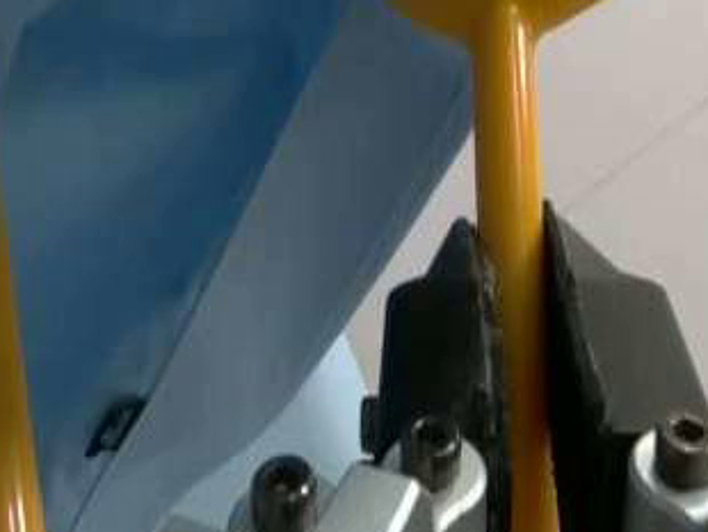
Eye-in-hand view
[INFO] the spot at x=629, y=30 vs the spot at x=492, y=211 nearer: spot at x=492, y=211
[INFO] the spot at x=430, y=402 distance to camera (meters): 0.097
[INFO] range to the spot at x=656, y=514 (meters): 0.082
